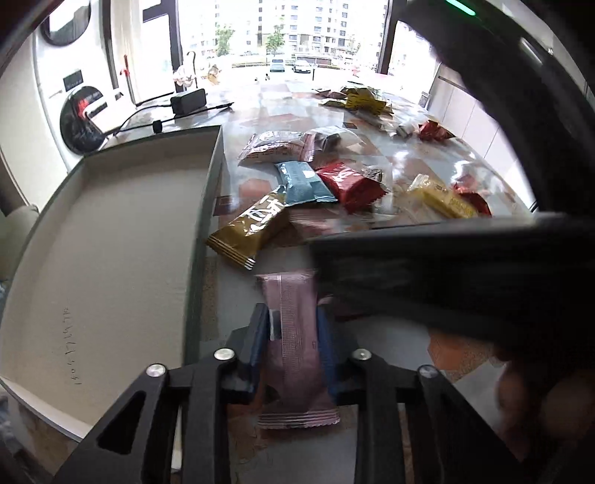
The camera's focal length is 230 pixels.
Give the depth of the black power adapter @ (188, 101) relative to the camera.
330mm
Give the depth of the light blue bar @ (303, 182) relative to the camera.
171mm
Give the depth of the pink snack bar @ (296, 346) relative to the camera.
107mm
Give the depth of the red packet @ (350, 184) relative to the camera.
155mm
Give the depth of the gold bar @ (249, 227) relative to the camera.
155mm
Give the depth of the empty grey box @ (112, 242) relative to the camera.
156mm
